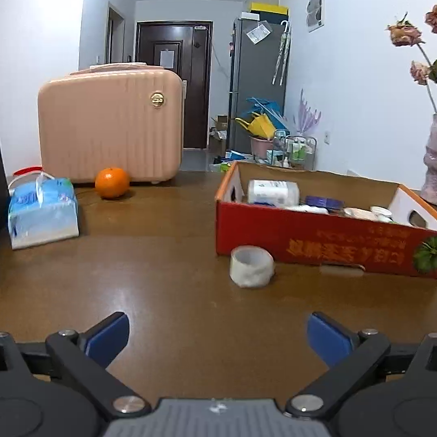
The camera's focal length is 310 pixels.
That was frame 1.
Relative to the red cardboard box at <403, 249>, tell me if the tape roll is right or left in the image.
Left.
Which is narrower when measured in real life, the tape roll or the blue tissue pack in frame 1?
The tape roll.
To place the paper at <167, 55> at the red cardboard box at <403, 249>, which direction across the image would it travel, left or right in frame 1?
Right.
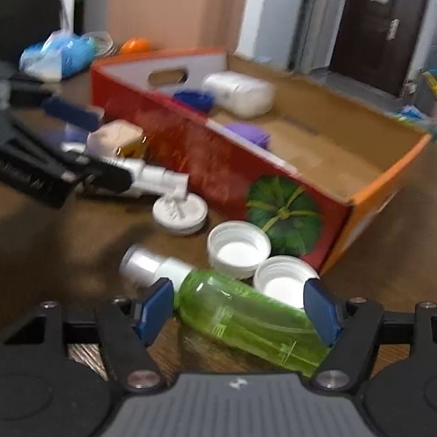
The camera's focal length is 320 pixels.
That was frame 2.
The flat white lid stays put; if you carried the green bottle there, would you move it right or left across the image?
Left.
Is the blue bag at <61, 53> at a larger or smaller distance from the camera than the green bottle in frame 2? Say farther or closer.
Farther.
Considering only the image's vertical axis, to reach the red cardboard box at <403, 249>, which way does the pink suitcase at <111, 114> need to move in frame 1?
Down.
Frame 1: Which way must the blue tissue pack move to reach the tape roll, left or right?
Right.
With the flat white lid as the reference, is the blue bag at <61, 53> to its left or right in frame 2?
Left.
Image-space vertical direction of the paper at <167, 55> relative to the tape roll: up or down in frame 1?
Up.
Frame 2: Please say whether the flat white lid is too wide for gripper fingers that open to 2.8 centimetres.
Yes.
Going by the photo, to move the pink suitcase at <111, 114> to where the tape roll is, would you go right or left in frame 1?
Right.
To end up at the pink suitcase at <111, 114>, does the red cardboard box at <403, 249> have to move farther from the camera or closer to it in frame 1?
Farther.
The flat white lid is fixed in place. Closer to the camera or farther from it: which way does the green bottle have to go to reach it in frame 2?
Farther.
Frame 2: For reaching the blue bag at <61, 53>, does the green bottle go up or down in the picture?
Up.
